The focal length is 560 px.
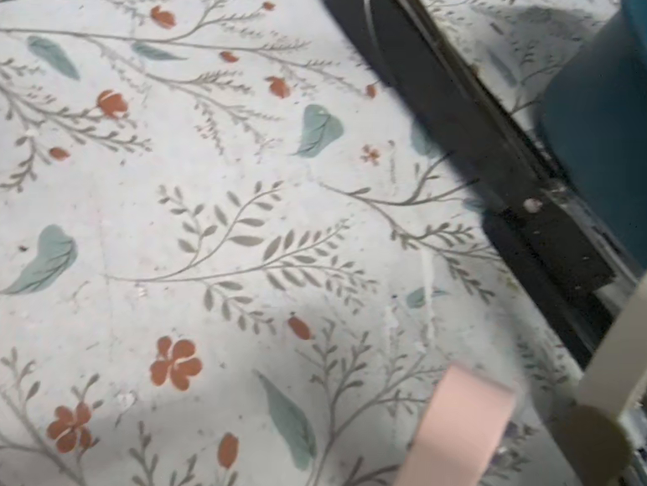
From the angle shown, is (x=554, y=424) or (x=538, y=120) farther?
(x=538, y=120)

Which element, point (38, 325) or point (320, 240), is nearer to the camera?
point (38, 325)

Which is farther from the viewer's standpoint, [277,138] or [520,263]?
[520,263]

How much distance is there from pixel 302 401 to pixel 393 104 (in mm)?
153

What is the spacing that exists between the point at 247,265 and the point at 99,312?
5.6cm

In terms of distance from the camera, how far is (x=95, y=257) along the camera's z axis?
0.170m

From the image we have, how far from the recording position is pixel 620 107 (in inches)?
11.63

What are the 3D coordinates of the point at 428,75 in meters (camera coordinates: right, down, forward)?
(0.044, -0.071, 0.274)

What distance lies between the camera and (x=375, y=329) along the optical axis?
0.713ft

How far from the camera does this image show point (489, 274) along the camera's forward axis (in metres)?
0.265

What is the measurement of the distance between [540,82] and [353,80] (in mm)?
142

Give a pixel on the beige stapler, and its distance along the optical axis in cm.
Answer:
[540, 203], 26.2 cm

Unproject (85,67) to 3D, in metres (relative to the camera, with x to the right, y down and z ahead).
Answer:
(-0.089, -0.061, 0.201)

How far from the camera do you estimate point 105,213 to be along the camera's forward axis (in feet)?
0.587

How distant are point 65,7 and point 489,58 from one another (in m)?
0.239

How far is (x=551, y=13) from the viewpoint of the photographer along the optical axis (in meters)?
0.419

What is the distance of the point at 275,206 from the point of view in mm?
218

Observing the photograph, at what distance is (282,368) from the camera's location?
0.188 metres
